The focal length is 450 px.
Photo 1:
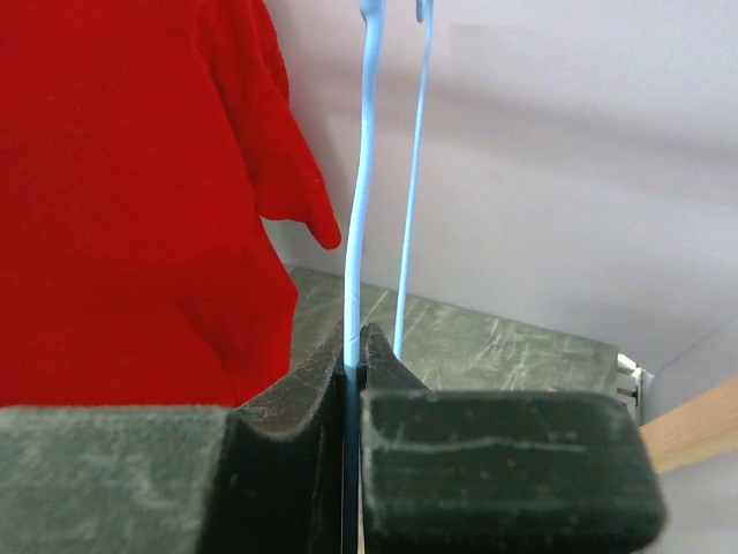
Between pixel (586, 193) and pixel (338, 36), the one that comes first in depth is pixel (338, 36).
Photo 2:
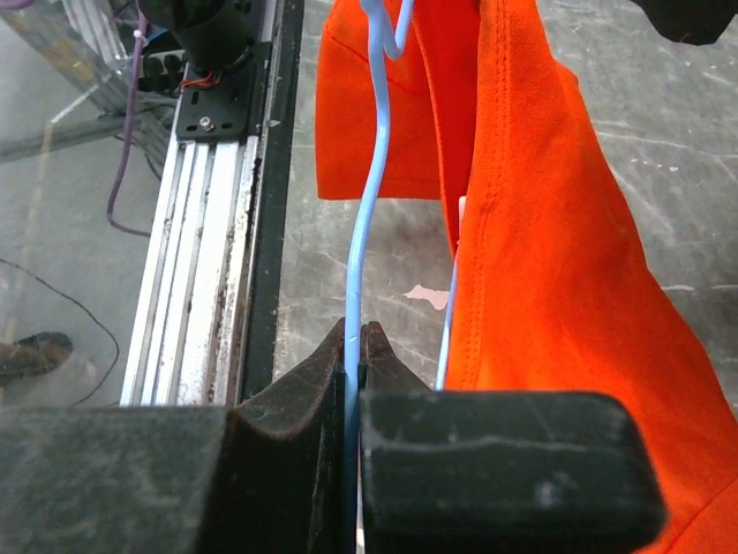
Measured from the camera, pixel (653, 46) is 16.0 inches away.
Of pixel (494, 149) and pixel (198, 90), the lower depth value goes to pixel (494, 149).
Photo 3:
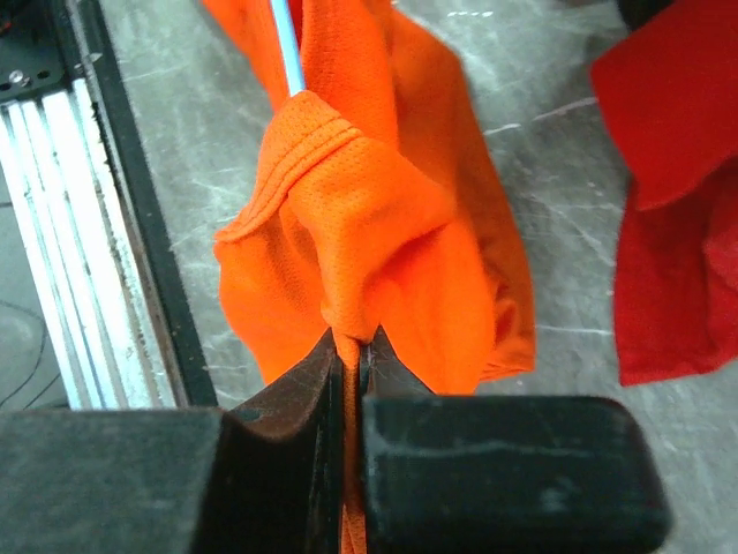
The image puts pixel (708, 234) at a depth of 10.4 inches.
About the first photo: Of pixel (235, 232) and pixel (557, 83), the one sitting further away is pixel (235, 232).
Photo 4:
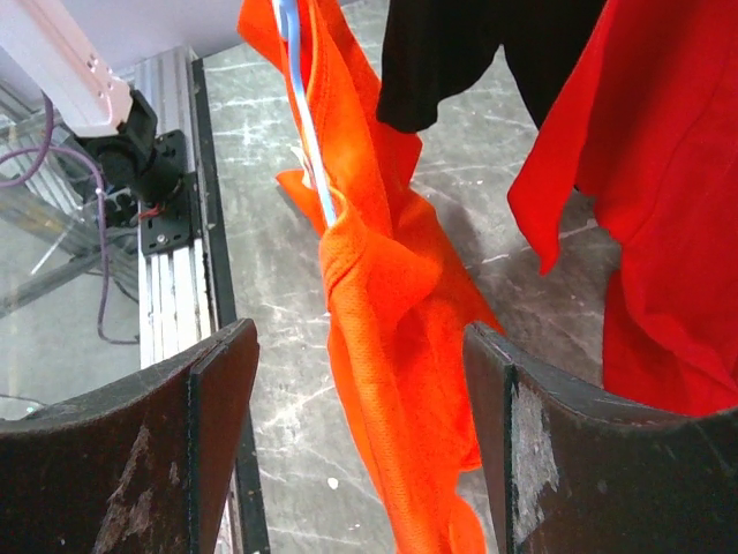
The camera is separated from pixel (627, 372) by 16.7 inches.
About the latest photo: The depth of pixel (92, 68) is 17.2 inches.
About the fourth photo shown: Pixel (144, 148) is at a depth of 21.3 inches.
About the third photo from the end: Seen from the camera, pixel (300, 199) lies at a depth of 15.7 inches.
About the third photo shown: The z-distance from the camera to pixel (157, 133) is 15.6 inches.
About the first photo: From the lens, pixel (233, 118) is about 14.7 inches away.
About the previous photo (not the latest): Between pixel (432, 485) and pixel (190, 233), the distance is 15.8 inches.
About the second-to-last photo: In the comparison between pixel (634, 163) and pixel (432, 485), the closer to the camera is pixel (432, 485).
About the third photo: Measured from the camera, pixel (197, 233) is 15.4 inches away.
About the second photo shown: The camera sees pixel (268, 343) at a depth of 14.7 inches.
